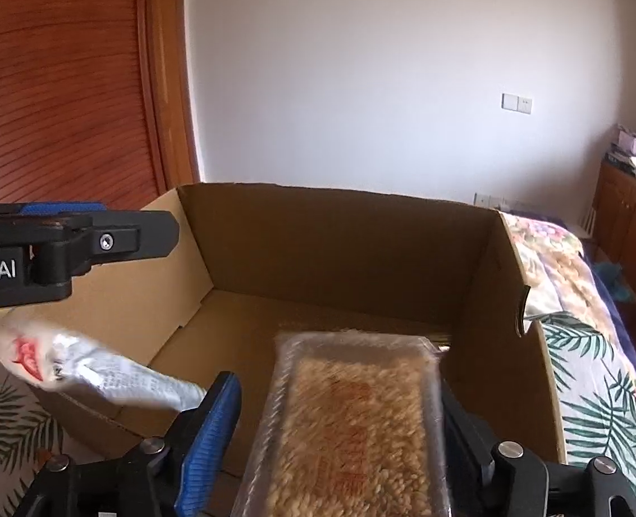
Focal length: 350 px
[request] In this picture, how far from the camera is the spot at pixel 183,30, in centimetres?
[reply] 171 centimeters
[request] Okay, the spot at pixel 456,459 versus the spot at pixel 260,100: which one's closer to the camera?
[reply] The spot at pixel 456,459
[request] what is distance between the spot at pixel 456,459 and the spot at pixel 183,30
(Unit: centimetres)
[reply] 239 centimeters
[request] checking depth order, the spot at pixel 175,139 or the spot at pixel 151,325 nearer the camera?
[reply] The spot at pixel 151,325
